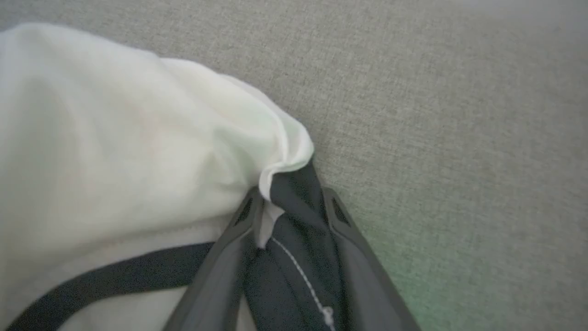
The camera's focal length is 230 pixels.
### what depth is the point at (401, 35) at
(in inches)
about 5 inches

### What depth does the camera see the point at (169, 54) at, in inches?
about 5 inches

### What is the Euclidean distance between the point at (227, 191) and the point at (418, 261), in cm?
about 9 centimetres

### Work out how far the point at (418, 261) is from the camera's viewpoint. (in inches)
about 4 inches

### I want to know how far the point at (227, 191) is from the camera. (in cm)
about 10 centimetres

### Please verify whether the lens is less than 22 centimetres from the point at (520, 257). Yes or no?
yes

